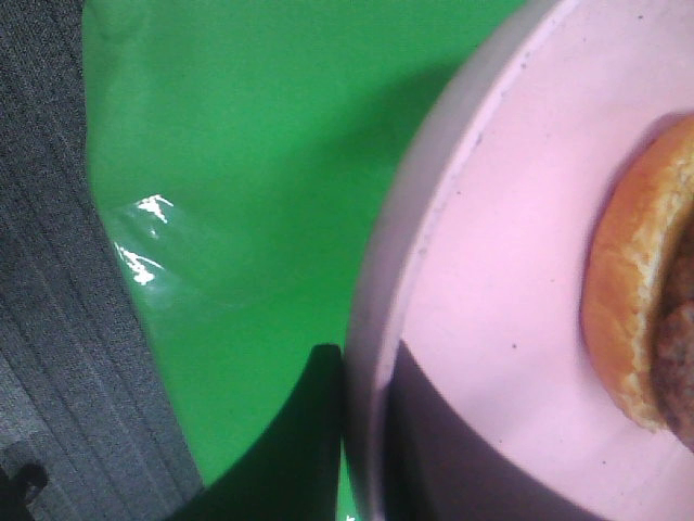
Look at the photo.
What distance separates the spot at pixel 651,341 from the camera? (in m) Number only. 0.145
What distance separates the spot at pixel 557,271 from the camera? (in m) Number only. 0.152
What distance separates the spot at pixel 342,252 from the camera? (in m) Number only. 0.243
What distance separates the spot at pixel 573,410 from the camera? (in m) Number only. 0.160
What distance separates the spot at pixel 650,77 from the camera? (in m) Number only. 0.139
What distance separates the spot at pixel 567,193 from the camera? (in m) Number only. 0.145
